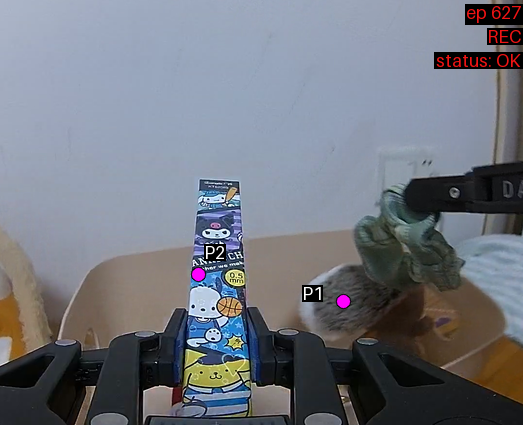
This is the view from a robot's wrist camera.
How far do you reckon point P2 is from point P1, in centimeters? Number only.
16.1

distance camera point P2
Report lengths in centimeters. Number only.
14.3

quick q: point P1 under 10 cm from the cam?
No.

